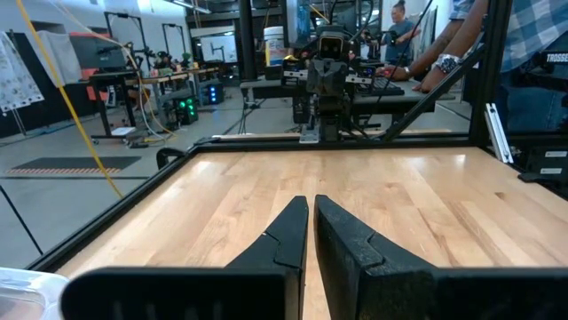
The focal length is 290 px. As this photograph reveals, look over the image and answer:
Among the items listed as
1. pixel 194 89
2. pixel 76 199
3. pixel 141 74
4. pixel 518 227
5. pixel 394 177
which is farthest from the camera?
pixel 194 89

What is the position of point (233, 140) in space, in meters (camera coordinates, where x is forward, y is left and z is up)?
(0.831, 0.151, 0.063)

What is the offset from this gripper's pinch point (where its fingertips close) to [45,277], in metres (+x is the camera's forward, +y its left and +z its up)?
(0.025, 0.124, -0.035)

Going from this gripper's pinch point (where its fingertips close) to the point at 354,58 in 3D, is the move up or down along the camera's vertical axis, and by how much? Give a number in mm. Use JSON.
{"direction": "up", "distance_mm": 234}

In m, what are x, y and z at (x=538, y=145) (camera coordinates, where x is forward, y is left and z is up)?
(0.678, -0.600, 0.042)

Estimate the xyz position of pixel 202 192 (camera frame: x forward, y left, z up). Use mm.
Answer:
(557, 162, -57)

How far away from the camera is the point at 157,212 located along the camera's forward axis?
1.613 ft

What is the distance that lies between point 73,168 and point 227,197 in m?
3.689

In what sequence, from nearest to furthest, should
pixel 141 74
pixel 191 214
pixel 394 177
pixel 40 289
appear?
pixel 40 289 → pixel 191 214 → pixel 394 177 → pixel 141 74

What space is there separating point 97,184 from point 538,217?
131.19 inches

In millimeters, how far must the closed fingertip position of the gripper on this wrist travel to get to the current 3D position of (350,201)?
392

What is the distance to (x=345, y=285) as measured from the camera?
7.1cm

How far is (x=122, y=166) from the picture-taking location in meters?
3.334

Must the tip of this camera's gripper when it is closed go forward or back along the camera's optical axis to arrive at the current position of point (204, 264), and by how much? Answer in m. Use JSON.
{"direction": "forward", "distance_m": 0.251}

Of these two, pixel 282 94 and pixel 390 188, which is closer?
pixel 390 188

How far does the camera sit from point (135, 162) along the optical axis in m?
3.439

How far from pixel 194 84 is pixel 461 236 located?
17.226 feet

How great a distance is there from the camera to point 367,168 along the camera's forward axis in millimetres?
615

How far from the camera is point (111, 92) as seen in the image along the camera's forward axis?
4.186 meters

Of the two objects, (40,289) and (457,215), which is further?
(457,215)

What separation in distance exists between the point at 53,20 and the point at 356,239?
212.95 inches

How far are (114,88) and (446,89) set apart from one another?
464.0 cm

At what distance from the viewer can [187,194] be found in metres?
0.553

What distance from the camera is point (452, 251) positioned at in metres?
0.351

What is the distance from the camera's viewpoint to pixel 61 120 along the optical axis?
193.26 inches

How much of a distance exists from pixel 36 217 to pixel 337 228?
10.001 feet

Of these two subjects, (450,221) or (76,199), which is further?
(76,199)
